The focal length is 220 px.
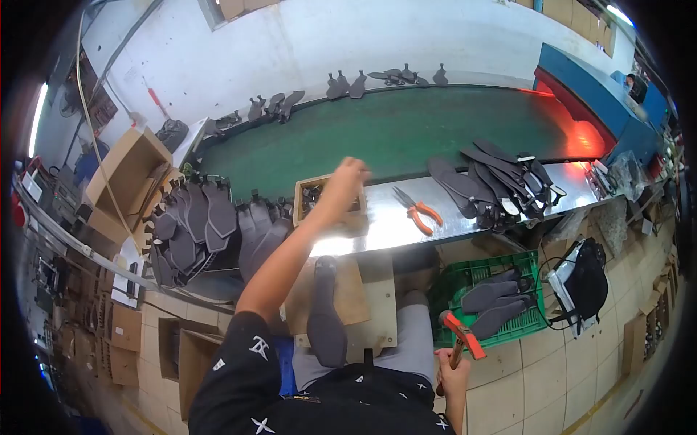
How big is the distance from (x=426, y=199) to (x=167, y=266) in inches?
28.86

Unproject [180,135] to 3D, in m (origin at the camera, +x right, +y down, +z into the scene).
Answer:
(-1.044, -0.537, 0.964)

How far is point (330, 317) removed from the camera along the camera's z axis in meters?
0.436

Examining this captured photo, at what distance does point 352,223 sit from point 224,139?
3.019 ft

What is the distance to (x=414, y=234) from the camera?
0.537 meters

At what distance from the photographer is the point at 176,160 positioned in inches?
36.33

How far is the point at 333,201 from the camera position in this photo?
42.3 cm

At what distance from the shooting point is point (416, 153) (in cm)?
66.8

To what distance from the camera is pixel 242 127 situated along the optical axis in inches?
37.64

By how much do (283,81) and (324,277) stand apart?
168.5cm

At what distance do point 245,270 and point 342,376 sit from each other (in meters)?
0.351

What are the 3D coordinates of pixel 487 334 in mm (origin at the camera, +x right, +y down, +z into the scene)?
(439, 357, 564)

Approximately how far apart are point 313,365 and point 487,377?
106.0 centimetres

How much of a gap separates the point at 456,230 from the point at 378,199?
225mm

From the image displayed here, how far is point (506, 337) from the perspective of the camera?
540mm

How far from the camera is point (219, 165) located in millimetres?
890

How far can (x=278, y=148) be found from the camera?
2.702ft

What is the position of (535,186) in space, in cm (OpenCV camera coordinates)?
(59.1, -12.2, 53.4)
